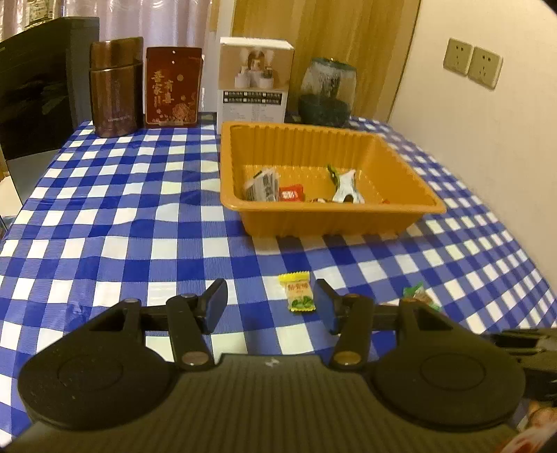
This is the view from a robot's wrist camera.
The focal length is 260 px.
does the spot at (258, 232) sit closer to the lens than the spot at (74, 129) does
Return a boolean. true
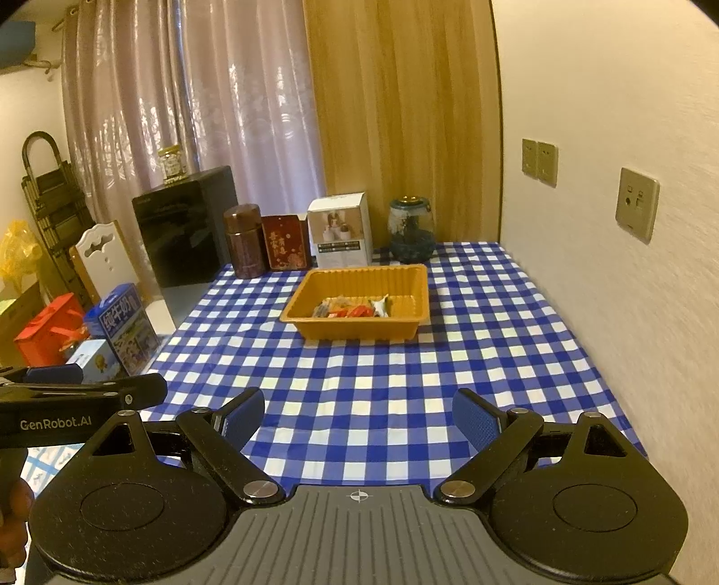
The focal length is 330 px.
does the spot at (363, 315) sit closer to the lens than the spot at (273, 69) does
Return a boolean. true
